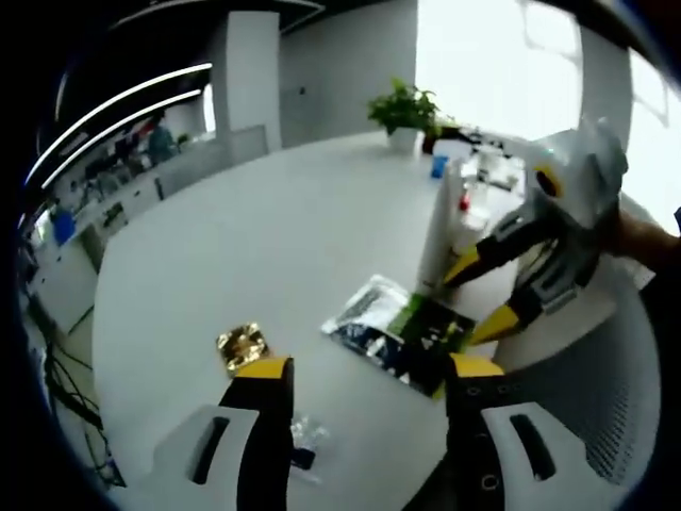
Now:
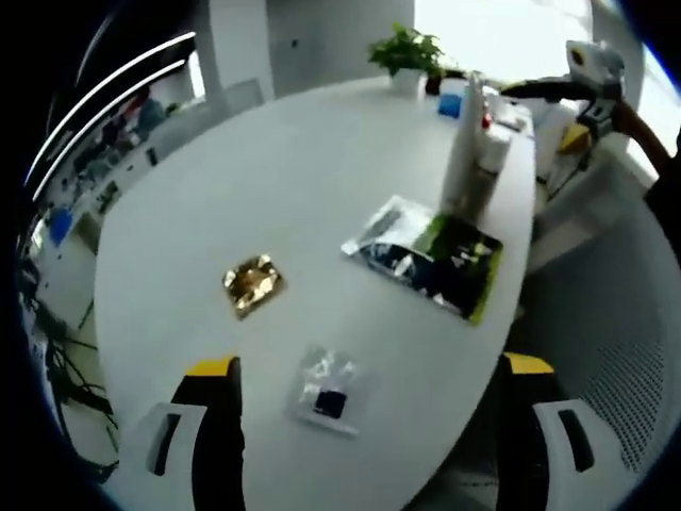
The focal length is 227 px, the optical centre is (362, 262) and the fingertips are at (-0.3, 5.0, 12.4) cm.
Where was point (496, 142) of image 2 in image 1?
[469, 229]
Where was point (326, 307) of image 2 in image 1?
[304, 378]
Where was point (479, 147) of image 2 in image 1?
[453, 233]
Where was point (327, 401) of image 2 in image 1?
[299, 456]
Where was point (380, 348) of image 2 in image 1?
[348, 418]
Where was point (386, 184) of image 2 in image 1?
[371, 259]
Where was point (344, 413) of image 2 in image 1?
[312, 467]
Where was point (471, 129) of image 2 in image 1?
[446, 218]
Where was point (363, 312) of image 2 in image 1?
[336, 386]
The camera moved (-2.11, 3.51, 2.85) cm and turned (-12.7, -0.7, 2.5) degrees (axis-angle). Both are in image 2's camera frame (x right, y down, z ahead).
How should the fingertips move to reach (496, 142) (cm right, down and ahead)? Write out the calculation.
Same point in image 1: (469, 229)
Lens distortion: too large to triangulate
Estimated depth ≈ 17.6 cm
Right of the camera ≈ 13.5 cm
Down from the camera ≈ -12.1 cm
Offset = (right, down, depth) − fingertips = (13.5, -12.1, 17.6) − (-0.3, 5.0, 12.4) = (13.8, -17.1, 5.2) cm
Is that point where the fingertips would close? no
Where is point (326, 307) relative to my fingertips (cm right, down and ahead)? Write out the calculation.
Same point in image 1: (304, 378)
Lens distortion: too large to triangulate
Estimated depth ≈ 20.5 cm
Right of the camera ≈ -3.4 cm
Down from the camera ≈ 4.1 cm
Offset = (right, down, depth) − fingertips = (-3.4, 4.1, 20.5) − (-0.3, 5.0, 12.4) = (-3.1, -0.9, 8.1) cm
Is that point where the fingertips would close? no
